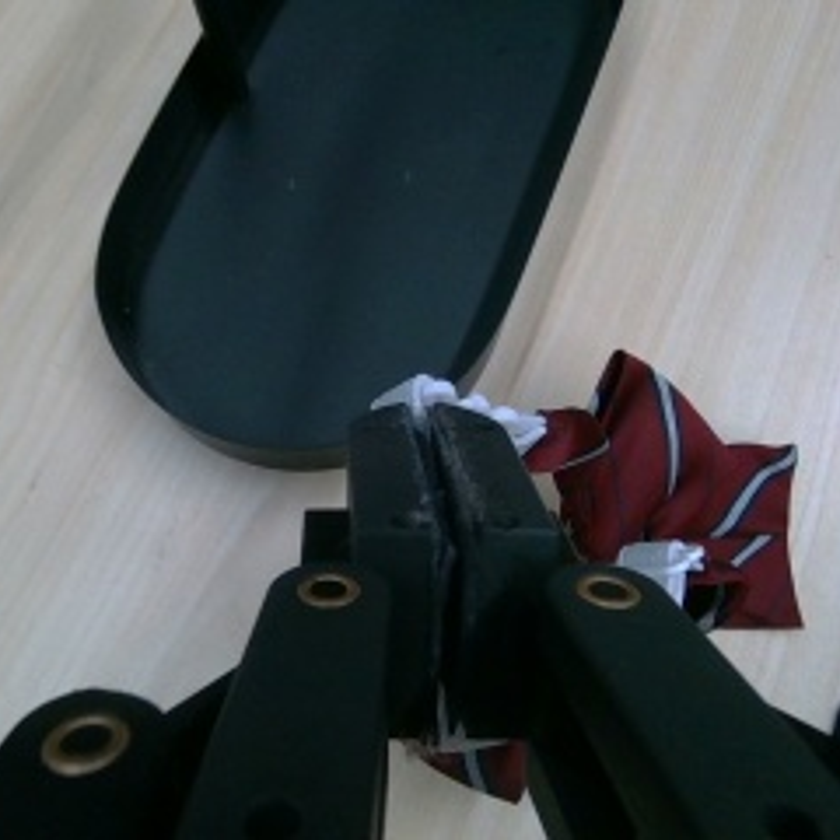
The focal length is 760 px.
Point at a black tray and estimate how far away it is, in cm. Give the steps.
Location: (323, 218)
Edges: (153, 126), (523, 264)
Apparent size = sqrt((523 - 153)**2 + (264 - 126)**2) = 395 px
Actual size ~ 15.5 cm
Depth = focal length * actual size / apparent size = 760 * 15.5 / 395 = 29.8 cm
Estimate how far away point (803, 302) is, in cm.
28.1
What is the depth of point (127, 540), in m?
0.276
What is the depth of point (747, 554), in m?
0.249
